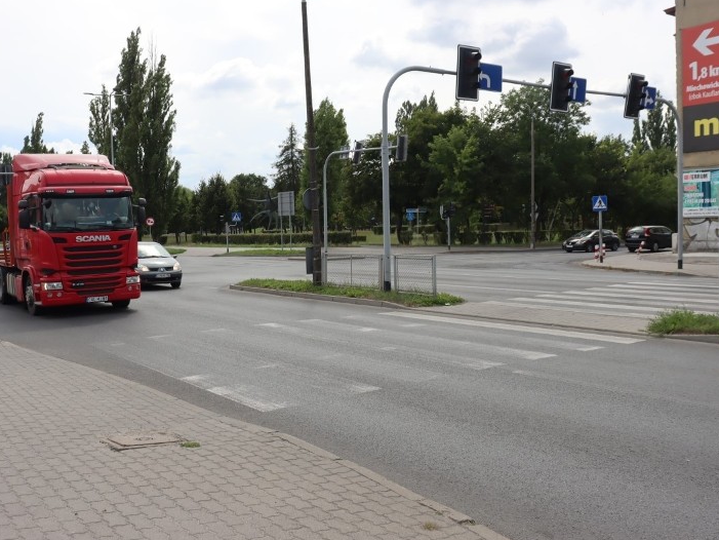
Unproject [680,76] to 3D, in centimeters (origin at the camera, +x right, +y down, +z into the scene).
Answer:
(1548, -933, 4024)

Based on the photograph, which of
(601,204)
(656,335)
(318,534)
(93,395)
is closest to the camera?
(318,534)

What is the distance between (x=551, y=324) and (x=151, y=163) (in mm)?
47336

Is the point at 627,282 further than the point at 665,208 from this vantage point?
No

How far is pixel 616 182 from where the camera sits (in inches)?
2837

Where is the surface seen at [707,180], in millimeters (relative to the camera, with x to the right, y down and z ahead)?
(16539, -4274, 39770)

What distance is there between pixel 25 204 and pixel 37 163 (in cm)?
132

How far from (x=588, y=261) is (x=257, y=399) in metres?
32.5

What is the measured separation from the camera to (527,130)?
6505 cm

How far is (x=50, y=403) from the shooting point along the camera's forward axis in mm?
7957

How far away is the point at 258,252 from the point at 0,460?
48964mm

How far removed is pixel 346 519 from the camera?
4.70 m

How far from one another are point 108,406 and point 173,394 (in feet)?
3.94

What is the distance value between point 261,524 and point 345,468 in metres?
1.24

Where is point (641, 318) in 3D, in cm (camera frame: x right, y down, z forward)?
(512, 88, 1514)

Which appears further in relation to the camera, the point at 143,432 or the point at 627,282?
the point at 627,282

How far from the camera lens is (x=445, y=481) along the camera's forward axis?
19.0 feet

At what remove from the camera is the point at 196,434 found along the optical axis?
6.74m

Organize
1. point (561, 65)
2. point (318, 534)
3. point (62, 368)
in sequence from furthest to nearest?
point (561, 65) > point (62, 368) > point (318, 534)

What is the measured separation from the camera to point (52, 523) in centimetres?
457

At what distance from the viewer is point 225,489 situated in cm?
523

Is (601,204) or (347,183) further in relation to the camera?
(347,183)

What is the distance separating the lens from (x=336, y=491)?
5223mm
